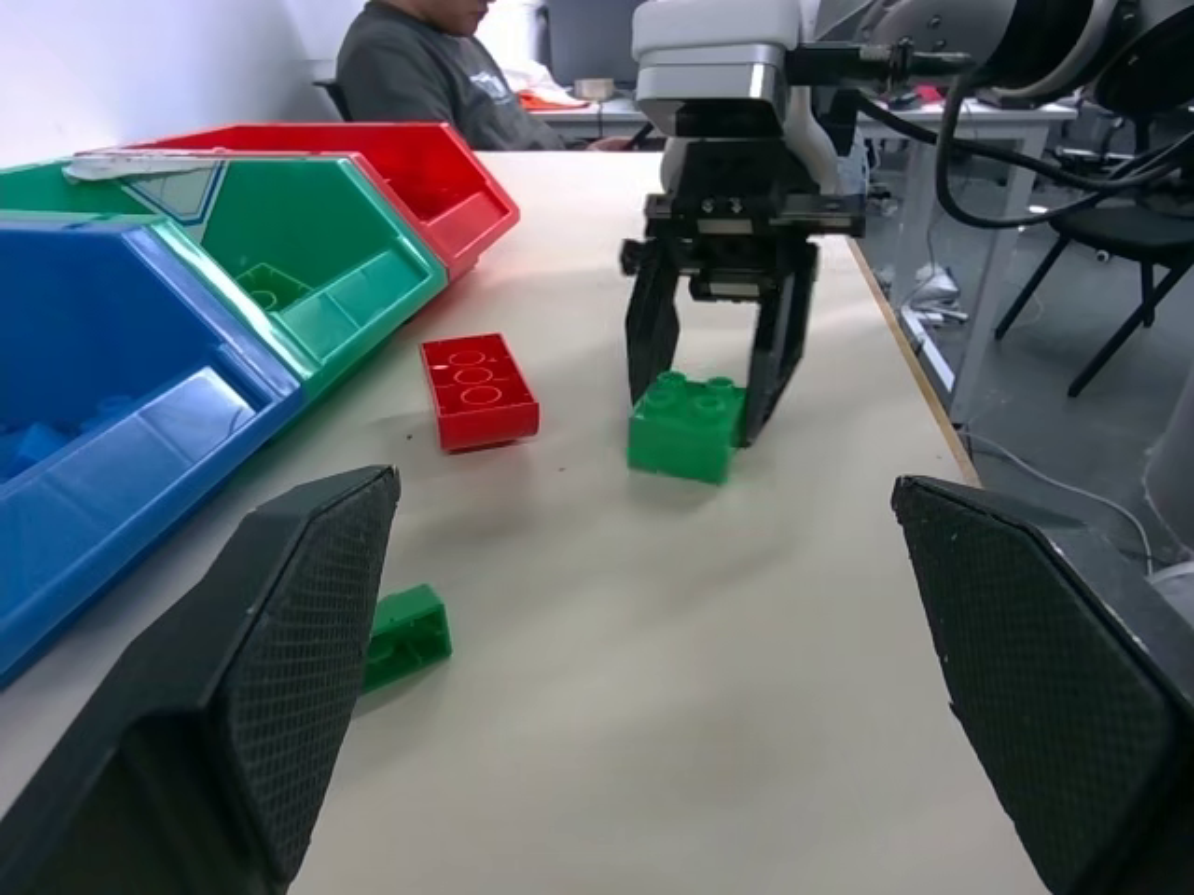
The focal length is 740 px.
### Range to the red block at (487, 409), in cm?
Depth: 22.8 centimetres.

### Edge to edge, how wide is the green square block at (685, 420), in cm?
That'd be about 3.3 centimetres.

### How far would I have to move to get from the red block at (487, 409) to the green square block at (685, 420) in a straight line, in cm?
It's about 6.1 centimetres.

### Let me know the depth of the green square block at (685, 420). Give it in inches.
I'd estimate 8.9 inches.

